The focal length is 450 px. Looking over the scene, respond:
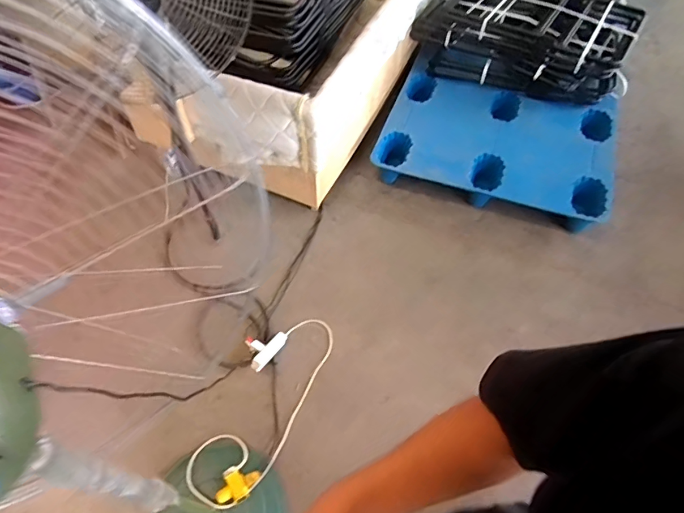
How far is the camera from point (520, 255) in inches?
79.33

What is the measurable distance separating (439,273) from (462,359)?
37.9 cm

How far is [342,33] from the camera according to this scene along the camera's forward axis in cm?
243.7

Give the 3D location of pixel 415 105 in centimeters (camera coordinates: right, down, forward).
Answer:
(38.0, -79.0, 239.1)

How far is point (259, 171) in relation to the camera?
1944 mm

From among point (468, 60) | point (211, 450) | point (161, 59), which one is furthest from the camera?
point (468, 60)

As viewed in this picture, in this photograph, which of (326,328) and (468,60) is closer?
(326,328)

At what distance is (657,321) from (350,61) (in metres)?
1.462

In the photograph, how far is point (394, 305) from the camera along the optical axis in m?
1.853

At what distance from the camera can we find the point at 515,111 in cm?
237.8

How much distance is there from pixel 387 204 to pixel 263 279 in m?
0.708

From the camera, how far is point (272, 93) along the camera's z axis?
5.233 feet

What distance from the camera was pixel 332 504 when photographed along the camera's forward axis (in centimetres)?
40.6

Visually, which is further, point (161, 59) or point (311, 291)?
point (311, 291)

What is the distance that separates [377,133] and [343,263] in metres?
0.802

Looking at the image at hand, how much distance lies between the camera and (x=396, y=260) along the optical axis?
6.497ft

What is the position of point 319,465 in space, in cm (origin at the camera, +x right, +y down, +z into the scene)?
(-7.6, 70.1, 151.8)

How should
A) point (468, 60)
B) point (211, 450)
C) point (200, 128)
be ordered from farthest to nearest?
point (468, 60) > point (200, 128) > point (211, 450)

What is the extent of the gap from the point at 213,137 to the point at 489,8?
164.4 centimetres

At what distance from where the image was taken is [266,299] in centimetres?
184.6

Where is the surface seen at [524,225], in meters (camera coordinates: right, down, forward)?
(0.838, -0.142, 2.126)

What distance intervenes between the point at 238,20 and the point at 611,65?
190.3cm
